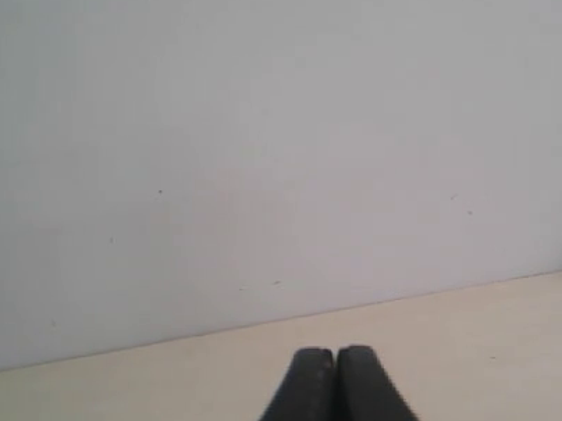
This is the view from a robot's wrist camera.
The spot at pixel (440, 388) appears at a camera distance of 51 cm.
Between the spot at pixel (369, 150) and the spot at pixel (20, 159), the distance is 33 cm.
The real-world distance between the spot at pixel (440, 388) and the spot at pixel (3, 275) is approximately 45 cm.
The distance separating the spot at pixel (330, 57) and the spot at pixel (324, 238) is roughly 18 cm.
